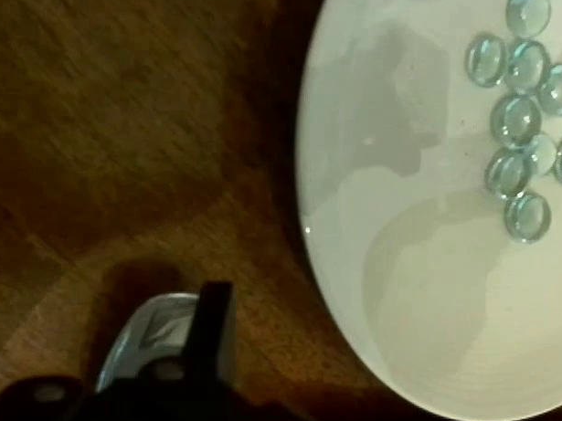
Out of pixel (534, 128) and pixel (65, 304), which one is the farther away?
A. pixel (534, 128)
B. pixel (65, 304)
A. pixel (534, 128)
Camera-to-metal spoon @ (153, 333) range?
A. 0.193 meters
B. 0.423 meters
A. 0.193 meters
Relative to the camera, is pixel (439, 155) farther off than pixel (63, 385)?
A. No
B. Yes
B. Yes
Find the real distance, not the image one, between the metal spoon @ (153, 333) and pixel (534, 128).
A. 0.320 meters
B. 0.168 meters
B. 0.168 meters
Which one's further back, pixel (73, 362) or pixel (452, 332)?
A. pixel (73, 362)
B. pixel (452, 332)
B. pixel (452, 332)
Tell me how far into the scene pixel (111, 168) sits, measured from the camera.
A. 0.443 meters
B. 0.967 meters
C. 0.093 meters
D. 0.203 meters
D. 0.203 meters
